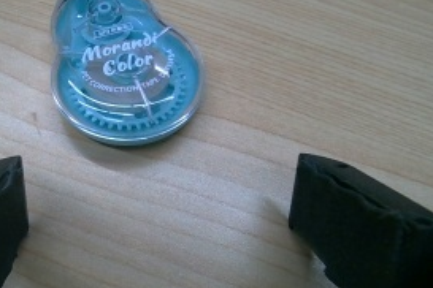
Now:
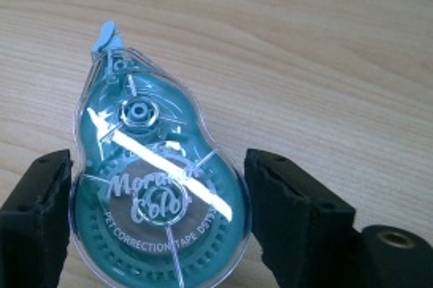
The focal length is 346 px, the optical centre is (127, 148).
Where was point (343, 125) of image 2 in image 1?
[312, 25]
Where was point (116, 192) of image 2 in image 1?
moved
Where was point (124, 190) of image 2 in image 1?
moved
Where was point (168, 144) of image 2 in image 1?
moved
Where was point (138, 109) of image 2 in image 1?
moved
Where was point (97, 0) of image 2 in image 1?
out of view
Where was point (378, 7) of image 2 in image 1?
out of view
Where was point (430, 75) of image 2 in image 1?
out of view
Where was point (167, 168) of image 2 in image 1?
moved
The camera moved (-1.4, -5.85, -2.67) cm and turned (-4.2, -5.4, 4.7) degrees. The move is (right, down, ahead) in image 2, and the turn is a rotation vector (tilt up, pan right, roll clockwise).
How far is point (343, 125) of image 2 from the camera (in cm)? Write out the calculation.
Same point in image 1: (312, 25)
Lens distortion: small
Corrected for the turn = (312, 25) rotated by (4.2, 5.4, -4.7) degrees = (350, -30)
Shift in y = -30 - 125 = -155 px
Pixels from centre = -30 - 148 = -178 px
Depth = (focal length * move down - pixels from centre * move ahead) / shift = (346 * (-5.85) - (-178) * (-2.67)) / (-155) = (-2024.1 - 475.26) / (-155) = -2499.36 / (-155) = 16.1 cm
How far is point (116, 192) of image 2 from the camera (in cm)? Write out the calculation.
Same point in image 1: it moved, so can't triangulate
Estimated depth: about 8.2 cm
